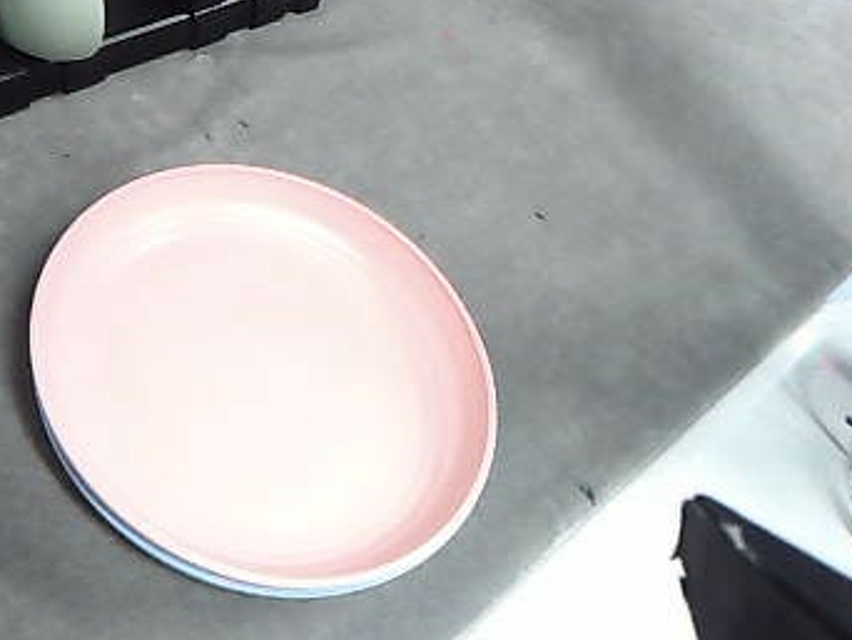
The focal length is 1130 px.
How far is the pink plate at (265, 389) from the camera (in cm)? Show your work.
Real span ≈ 19.9 cm
Edge pixels: (61, 242), (462, 520)
Span in the image = √((462 − 61)² + (520 − 242)²) = 488 px
Depth = focal length × real span ÷ span in the image = 1130 × 19.9 ÷ 488 = 46.1 cm
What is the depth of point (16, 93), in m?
0.539
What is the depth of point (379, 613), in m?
0.450
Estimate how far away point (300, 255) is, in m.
0.528
